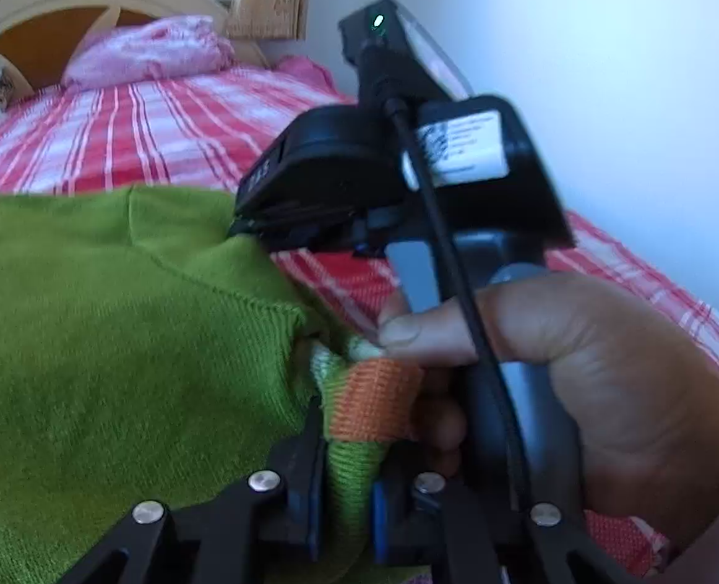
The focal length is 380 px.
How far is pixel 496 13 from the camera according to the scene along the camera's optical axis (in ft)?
3.700

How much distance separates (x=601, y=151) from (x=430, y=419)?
4.227 feet

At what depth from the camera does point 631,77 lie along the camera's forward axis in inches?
31.81

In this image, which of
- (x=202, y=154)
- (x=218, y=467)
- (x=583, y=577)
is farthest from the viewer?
(x=202, y=154)

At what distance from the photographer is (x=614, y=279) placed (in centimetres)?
29.7

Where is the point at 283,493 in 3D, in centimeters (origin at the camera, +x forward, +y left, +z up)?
(7.4, 1.6, -4.4)

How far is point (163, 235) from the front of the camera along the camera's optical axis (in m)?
0.182

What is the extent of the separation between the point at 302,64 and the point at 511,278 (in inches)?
64.87

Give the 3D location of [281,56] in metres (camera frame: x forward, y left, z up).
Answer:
(1.512, 0.356, 1.114)

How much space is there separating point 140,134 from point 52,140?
0.632 ft

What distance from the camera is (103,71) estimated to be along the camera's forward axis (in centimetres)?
82.0

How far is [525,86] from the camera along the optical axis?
3.810 ft

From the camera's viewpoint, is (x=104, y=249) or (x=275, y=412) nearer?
(x=275, y=412)

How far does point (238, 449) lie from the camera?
0.367 ft

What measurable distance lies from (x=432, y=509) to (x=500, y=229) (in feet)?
0.254

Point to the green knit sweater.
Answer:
[68,361]

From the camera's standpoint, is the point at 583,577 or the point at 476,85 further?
the point at 476,85

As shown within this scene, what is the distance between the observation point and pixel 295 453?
8.7 centimetres
